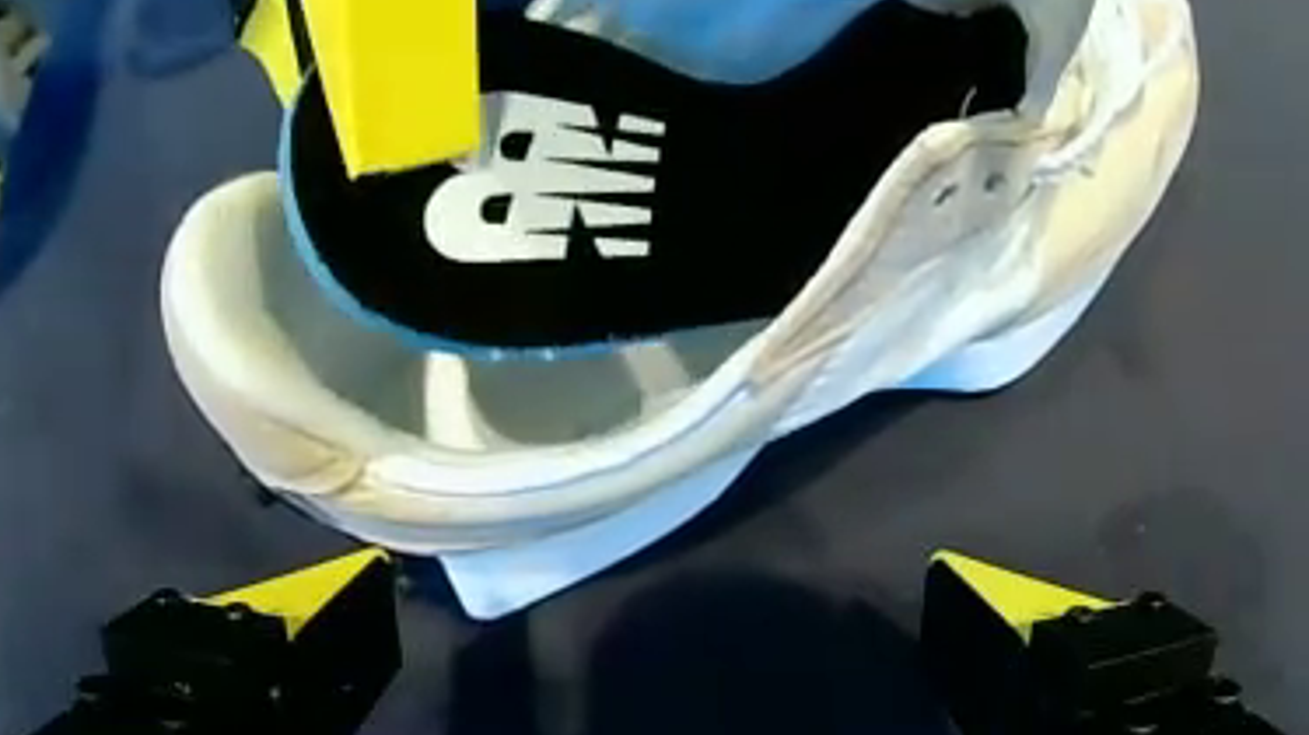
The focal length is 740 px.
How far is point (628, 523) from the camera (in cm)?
17.5
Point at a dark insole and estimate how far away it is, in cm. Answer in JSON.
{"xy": [649, 197], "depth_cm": 12.4}
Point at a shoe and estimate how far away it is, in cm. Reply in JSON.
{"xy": [530, 470], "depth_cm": 10.9}
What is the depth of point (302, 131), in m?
0.09
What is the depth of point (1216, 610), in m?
0.16
